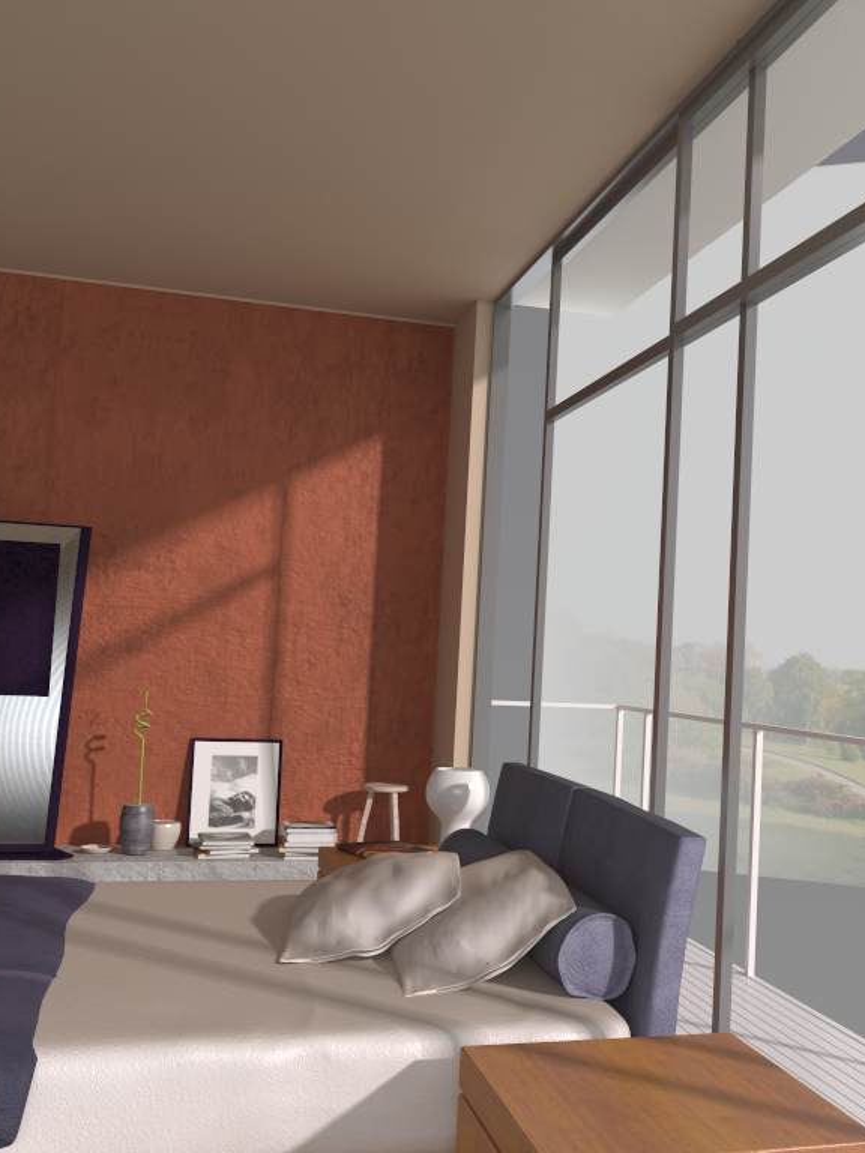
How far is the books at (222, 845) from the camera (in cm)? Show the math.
Endpoints: (201, 843), (254, 844)
Real size ≈ 26.7 cm
Size in the image = √((254 − 201)² + (844 − 843)²) = 53 px
Focal length ≈ 1330 px
Distance = focal length × real size / size in the image = 1330 × 26.7 / 53 = 670.0 cm
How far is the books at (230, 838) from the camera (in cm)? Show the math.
Endpoints: (199, 839), (254, 839)
Real size ≈ 26.9 cm
Size in the image = 254 − 199 = 55 px
Distance = focal length × real size / size in the image = 1330 × 26.9 / 55 = 650.5 cm
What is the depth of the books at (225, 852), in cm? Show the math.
Endpoints: (195, 853), (255, 849)
Real size ≈ 29.6 cm
Size in the image = √((255 − 195)² + (853 − 849)²) = 60 px
Distance = focal length × real size / size in the image = 1330 × 29.6 / 60 = 656.1 cm
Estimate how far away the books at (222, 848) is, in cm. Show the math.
Endpoints: (196, 851), (257, 847)
Real size ≈ 30.8 cm
Size in the image = √((257 − 196)² + (851 − 847)²) = 61 px
Distance = focal length × real size / size in the image = 1330 × 30.8 / 61 = 671.5 cm
